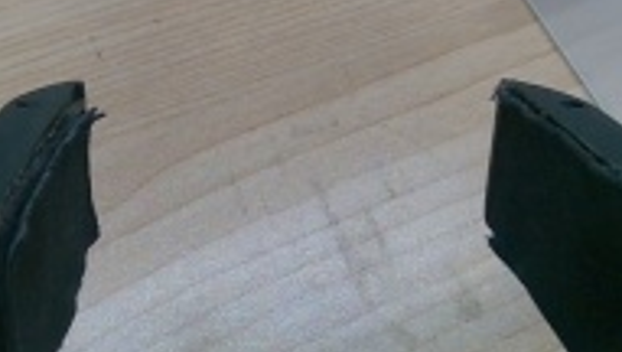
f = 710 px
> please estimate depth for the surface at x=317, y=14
The camera is 19.6 cm from the surface at x=317, y=14.
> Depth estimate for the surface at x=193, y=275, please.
Maybe 16.9 cm.
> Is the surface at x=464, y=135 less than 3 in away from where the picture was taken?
no
